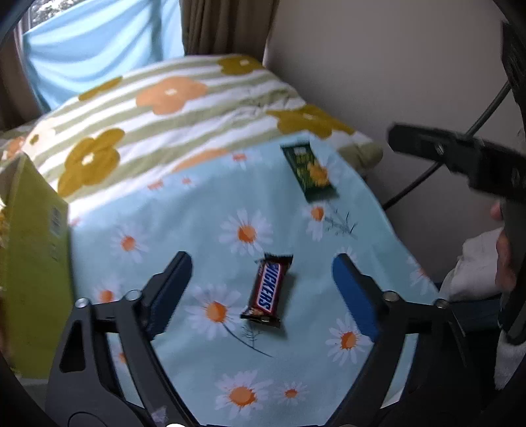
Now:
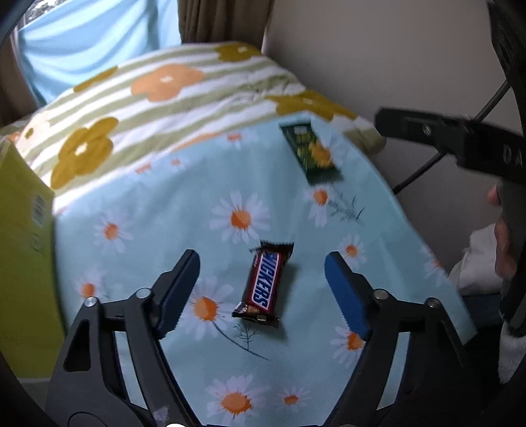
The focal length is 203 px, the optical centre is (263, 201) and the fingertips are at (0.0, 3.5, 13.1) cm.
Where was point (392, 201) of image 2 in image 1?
[382, 217]
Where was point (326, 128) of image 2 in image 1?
[324, 148]
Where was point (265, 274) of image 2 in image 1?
[268, 281]
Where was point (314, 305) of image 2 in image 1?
[313, 308]
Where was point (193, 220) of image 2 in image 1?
[204, 235]
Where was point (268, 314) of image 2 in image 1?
[271, 316]
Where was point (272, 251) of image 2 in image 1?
[274, 262]
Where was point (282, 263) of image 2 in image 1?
[283, 272]
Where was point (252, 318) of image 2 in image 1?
[257, 319]
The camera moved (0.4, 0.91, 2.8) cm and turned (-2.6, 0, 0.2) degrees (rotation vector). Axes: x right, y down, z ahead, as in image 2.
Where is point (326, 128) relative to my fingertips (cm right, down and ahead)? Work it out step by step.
In image 1: (324, 148)
Lens distortion: too large to triangulate
Depth ~ 28.9 cm
Right of the camera ~ 9.9 cm
Down from the camera ~ -11.3 cm
From the fingertips = (right, down, depth) - fingertips = (9.9, -11.3, 28.9) - (0.0, 3.5, 13.1) = (9.9, -14.8, 15.8) cm
Is that point where the fingertips would close? no
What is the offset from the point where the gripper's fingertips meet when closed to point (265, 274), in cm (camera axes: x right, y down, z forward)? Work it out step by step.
In image 1: (268, 281)
Lens distortion: small
With the camera's turn undone = (268, 281) rotated by (2.6, 0, -0.2) degrees = (268, 271)
Shift in x = 268 - 265 = 3 px, too small to triangulate
Depth ~ 16.9 cm
Right of the camera ~ 0.2 cm
Down from the camera ~ 6.4 cm
From the fingertips = (right, down, depth) - fingertips = (0.2, 6.4, 16.9) - (0.0, 3.5, 13.1) = (0.2, 2.9, 3.8) cm
Is that point where the fingertips would close? no
